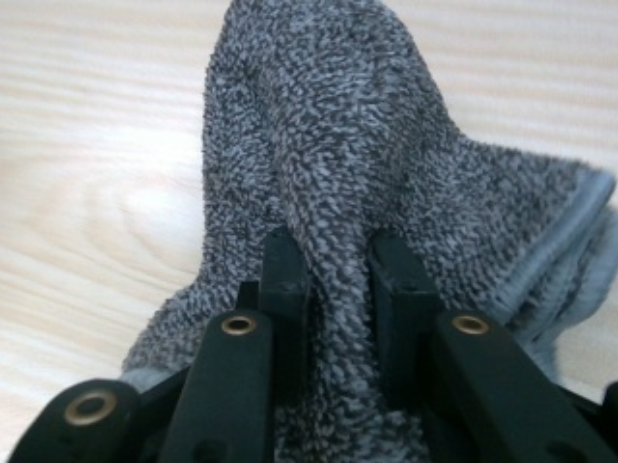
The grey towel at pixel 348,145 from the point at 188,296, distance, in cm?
4.7 centimeters

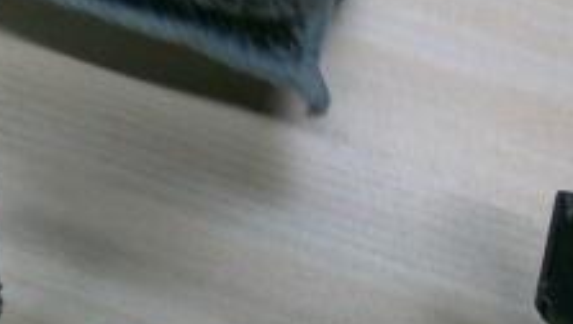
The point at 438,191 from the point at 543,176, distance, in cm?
2.4 centimeters

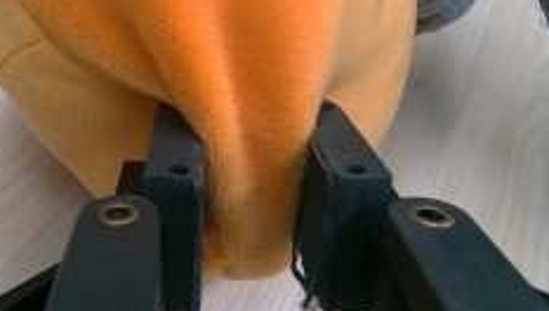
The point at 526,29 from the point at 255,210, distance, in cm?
33.7 centimeters

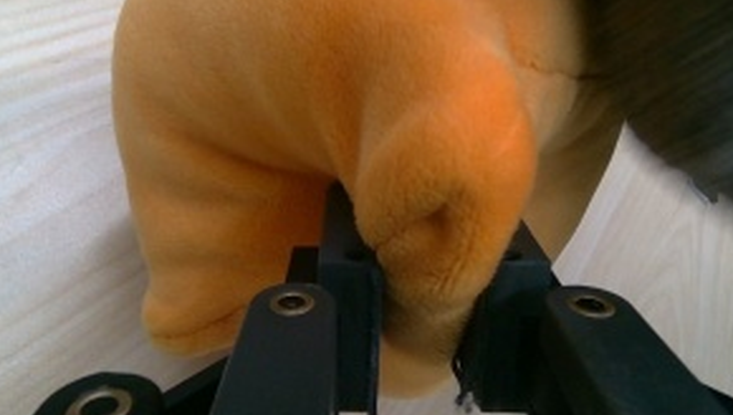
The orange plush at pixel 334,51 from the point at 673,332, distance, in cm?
26.4 centimeters

